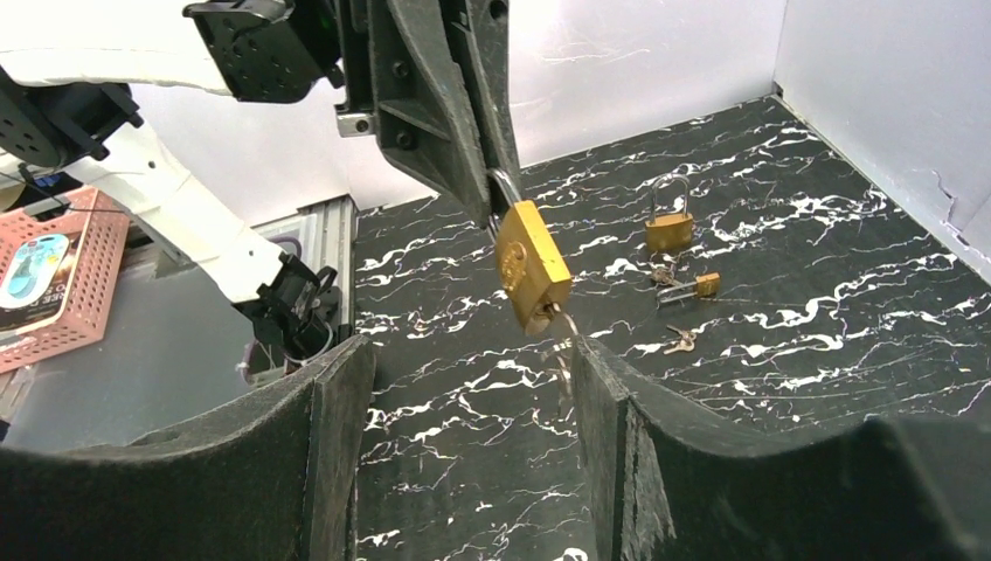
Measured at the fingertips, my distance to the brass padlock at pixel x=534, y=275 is 2.9 cm.
